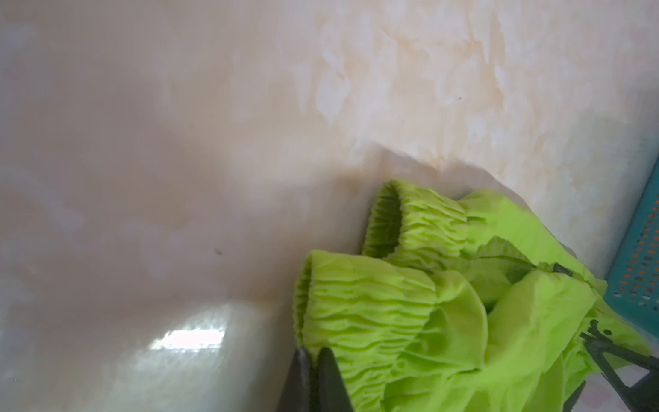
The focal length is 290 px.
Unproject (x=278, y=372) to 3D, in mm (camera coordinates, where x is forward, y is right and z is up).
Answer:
(124, -23, -67)

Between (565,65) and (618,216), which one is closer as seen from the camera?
(565,65)

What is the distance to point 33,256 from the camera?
0.07 m

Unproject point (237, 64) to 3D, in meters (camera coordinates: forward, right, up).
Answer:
(0.083, -0.028, 0.039)

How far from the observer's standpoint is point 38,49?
0.06 m

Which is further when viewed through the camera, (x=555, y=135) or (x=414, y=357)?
(x=555, y=135)

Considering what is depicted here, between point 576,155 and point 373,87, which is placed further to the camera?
point 576,155

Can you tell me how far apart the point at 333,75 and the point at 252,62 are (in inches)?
1.20

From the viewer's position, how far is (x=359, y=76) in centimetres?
11.1

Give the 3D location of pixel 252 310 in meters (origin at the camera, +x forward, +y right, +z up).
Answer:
(0.108, -0.030, -0.037)

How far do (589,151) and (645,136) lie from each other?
8.33 inches

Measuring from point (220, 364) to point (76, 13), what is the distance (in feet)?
0.35

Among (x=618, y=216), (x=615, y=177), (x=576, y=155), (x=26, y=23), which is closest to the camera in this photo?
(x=26, y=23)

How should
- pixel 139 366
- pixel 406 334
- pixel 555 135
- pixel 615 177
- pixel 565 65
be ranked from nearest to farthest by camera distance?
1. pixel 139 366
2. pixel 406 334
3. pixel 565 65
4. pixel 555 135
5. pixel 615 177

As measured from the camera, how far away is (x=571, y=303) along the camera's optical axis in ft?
0.96

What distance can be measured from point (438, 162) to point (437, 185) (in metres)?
0.01

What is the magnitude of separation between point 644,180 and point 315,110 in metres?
0.62

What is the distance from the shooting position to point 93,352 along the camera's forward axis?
0.08 metres

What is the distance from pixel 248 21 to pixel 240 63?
1.1 cm

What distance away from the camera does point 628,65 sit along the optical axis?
297 millimetres

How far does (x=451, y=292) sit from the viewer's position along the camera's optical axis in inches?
5.29

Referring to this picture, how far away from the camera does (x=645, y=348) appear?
326 mm

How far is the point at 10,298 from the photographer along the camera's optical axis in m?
0.07
